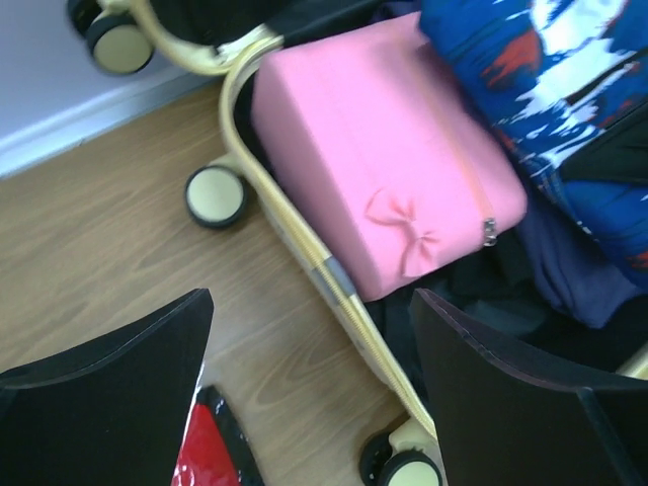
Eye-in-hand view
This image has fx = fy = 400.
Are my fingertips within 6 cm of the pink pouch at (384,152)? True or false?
false
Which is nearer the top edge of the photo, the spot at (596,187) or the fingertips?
the spot at (596,187)
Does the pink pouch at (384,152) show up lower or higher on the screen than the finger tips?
higher
